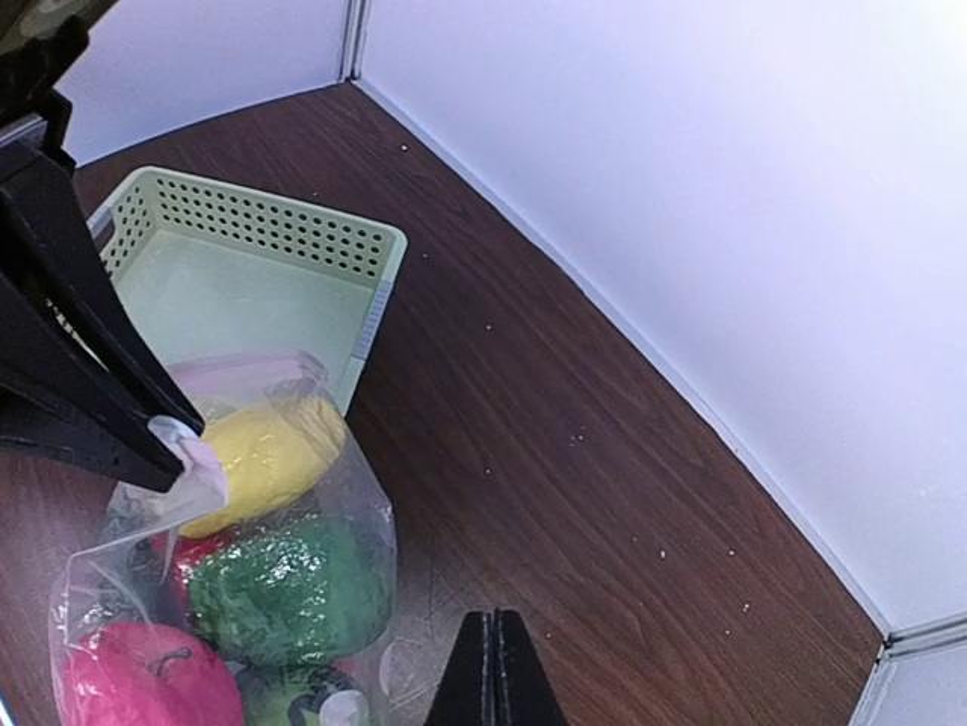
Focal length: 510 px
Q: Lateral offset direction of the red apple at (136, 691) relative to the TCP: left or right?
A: left
